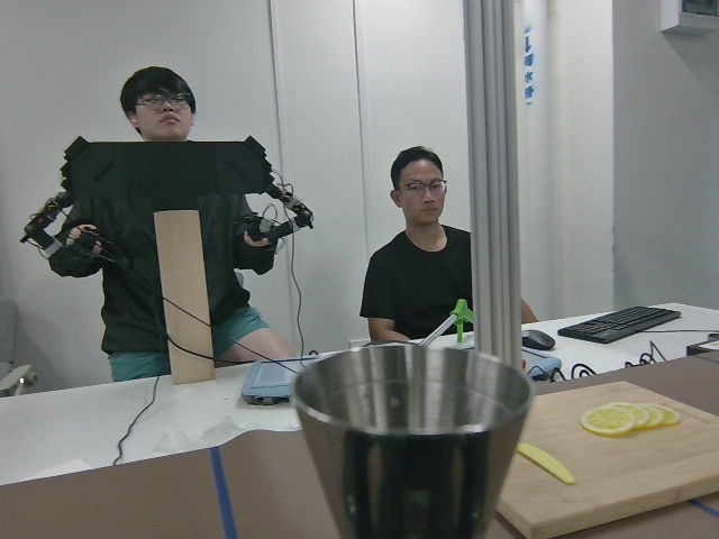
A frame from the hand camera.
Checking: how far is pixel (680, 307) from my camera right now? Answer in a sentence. It's roughly 1.74 m from the lens.
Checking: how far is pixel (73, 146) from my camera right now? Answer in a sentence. It's roughly 1.09 m from the lens.
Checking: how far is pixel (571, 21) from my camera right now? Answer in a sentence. It's roughly 2.52 m from the lens.
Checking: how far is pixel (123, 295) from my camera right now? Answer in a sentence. It's roughly 1.51 m from the lens.
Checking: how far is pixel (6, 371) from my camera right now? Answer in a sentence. It's roughly 1.88 m from the lens.
